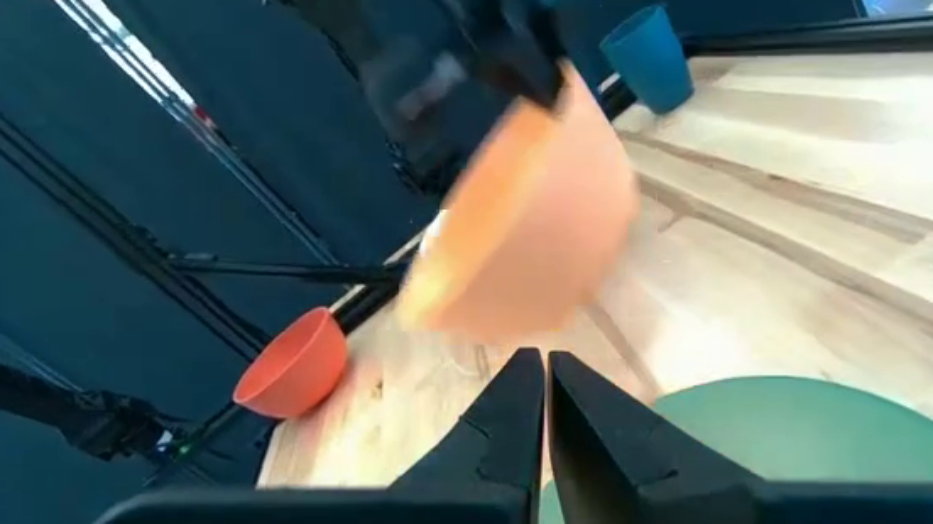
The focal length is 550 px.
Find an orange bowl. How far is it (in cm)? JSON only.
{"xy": [288, 379], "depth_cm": 61.1}
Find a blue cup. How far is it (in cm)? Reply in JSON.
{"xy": [641, 46], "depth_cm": 58.9}
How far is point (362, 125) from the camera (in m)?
1.619
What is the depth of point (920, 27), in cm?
40.5
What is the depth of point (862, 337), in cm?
26.8
